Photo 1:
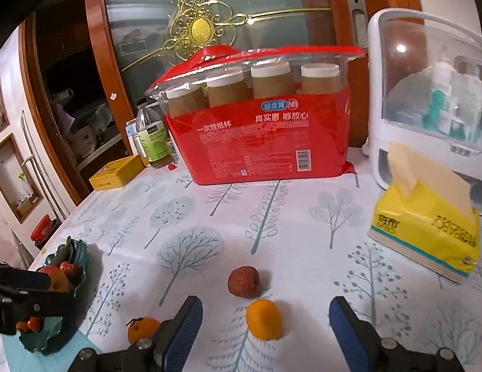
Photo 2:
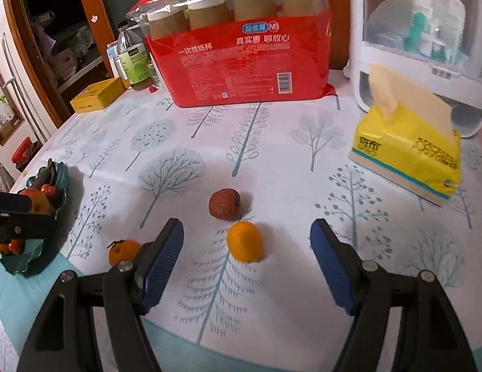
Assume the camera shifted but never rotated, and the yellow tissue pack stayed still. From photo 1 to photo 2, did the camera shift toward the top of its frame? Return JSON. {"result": "no"}
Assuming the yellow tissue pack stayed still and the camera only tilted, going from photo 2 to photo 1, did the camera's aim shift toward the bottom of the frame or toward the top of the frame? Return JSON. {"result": "toward the top of the frame"}
